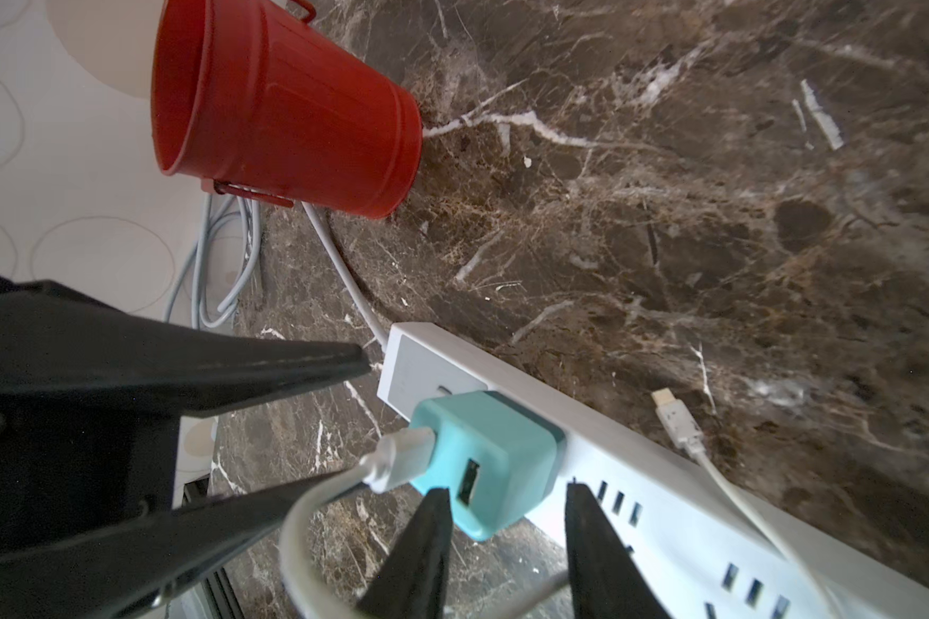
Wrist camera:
Operator: Say someone nudges the red bucket seen at (287, 106) straight away from the middle of the picture. Would it slide left or right?
Robot: left
Operator: If the red bucket seen at (287, 106) were slid sideways to the farther side edge of the photo, which edge would it reach, right or left?
Robot: right
